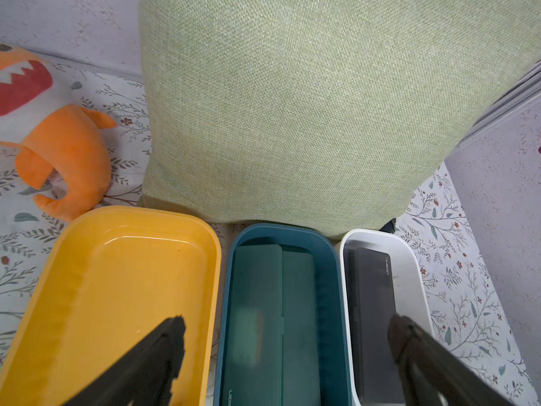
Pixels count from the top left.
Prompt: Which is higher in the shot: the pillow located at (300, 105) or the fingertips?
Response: The pillow located at (300, 105) is higher in the shot.

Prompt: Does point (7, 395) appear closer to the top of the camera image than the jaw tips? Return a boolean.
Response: False.

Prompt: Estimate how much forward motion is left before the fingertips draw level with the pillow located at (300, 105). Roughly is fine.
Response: The pillow located at (300, 105): 0.15 metres.

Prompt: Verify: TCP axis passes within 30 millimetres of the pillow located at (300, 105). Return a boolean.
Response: False

